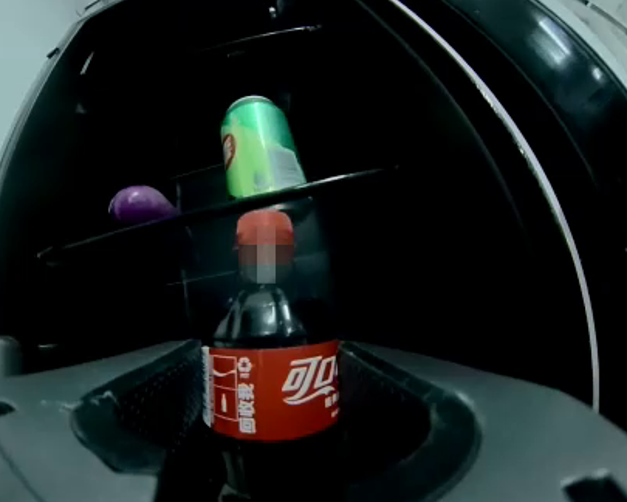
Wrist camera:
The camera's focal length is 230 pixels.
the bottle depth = 7.7 centimeters
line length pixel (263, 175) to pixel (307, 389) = 13.1 centimeters
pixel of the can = (260, 151)
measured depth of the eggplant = 13.5 centimeters
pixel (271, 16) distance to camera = 20.9 centimeters
